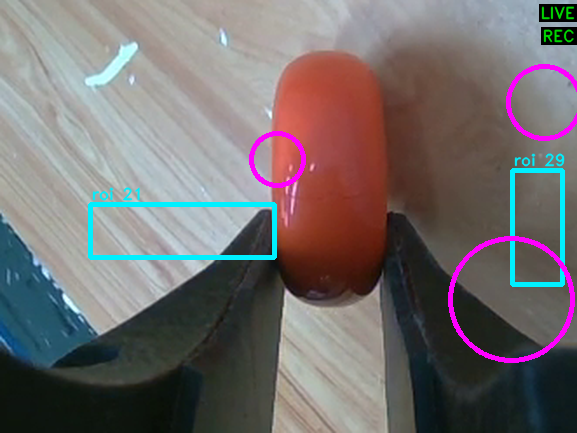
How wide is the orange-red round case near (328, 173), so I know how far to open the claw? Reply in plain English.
Around 2.0 cm across.

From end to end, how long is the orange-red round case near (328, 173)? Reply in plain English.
That's around 4.5 cm.

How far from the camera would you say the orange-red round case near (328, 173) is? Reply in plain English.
It's roughly 11.2 cm from the lens.

